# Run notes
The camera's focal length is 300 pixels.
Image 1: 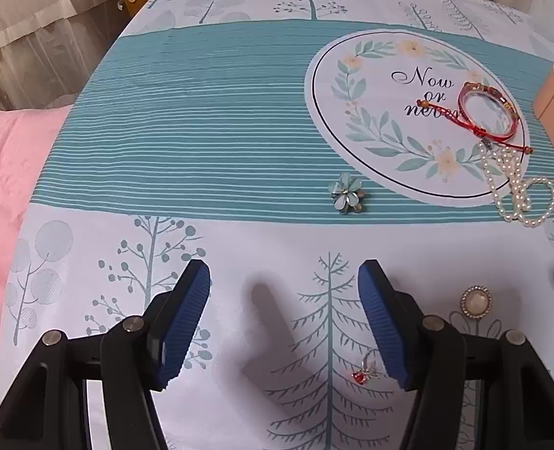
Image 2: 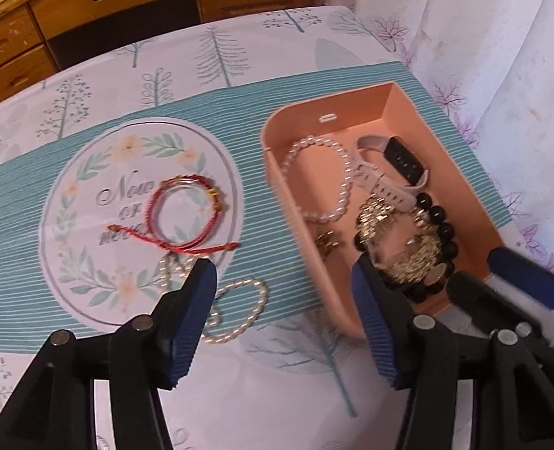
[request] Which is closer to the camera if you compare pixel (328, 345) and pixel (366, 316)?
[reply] pixel (366, 316)
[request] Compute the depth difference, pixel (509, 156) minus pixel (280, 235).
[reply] 7.5 cm
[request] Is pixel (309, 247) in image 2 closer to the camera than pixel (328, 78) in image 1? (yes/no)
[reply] yes
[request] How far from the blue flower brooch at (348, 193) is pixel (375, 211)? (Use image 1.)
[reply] 2.2 cm
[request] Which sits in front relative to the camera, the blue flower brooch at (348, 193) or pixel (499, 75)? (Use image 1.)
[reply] the blue flower brooch at (348, 193)
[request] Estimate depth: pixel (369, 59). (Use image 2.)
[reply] 31.1 cm
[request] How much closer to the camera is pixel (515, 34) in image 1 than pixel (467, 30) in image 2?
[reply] 5.7 cm
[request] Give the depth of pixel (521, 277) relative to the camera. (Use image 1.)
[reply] 14.3 cm
